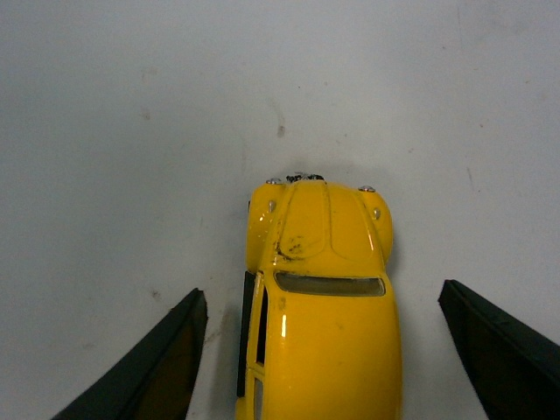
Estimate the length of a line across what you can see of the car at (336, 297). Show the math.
Physical size ~ 4.6 cm
Opposite edges: (244, 297), (395, 297)
Size in the image = 395 - 244 = 151 px
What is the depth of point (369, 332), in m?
0.093
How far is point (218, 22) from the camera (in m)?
0.164
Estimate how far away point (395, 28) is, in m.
0.178
